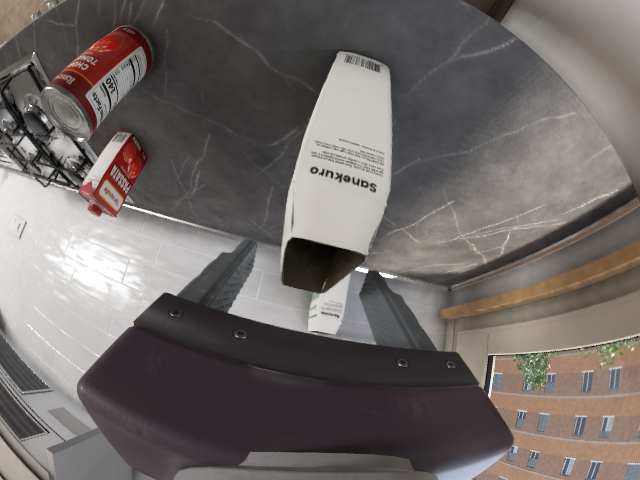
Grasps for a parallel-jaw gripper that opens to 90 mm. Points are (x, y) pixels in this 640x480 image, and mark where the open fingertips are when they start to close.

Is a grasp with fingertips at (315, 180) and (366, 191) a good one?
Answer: No

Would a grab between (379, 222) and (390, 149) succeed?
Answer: Yes

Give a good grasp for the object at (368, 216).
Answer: [[280, 150], [389, 213]]

